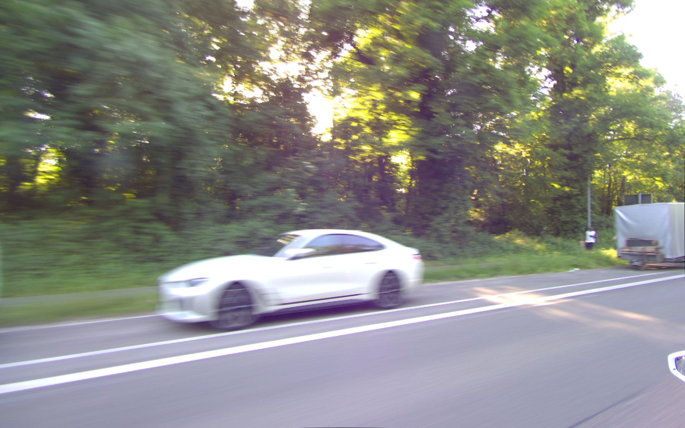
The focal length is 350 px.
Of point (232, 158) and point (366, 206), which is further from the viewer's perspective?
point (366, 206)

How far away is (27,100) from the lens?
9249 mm

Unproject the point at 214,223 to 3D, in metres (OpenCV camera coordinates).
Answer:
(-4.87, 0.25, 13.05)

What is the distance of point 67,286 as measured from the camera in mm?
8688

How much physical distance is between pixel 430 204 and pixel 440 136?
4457 millimetres

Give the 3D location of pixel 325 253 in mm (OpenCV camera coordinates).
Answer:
(-334, 619, 6060)

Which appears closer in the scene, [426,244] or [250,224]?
[250,224]

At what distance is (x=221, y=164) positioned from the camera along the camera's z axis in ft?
45.3

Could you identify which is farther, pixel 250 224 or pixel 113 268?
pixel 250 224

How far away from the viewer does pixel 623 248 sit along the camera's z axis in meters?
13.7

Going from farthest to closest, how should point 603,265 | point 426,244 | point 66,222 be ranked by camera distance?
1. point 426,244
2. point 603,265
3. point 66,222

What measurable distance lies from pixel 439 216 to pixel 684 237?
30.6ft

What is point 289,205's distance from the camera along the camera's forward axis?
43.7 feet

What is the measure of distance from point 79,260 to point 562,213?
85.3 ft

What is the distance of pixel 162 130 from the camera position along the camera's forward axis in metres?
9.42

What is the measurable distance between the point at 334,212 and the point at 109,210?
8.01 m

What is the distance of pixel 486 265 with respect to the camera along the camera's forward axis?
1187 cm

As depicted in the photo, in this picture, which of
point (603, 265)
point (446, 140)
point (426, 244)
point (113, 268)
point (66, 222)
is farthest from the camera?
point (446, 140)

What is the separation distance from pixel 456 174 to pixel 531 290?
10.6m

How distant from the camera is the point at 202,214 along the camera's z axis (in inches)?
494

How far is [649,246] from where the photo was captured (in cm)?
1322

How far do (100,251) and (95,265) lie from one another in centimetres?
40

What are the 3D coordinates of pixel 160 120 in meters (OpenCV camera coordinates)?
(-5.06, -2.55, 9.64)
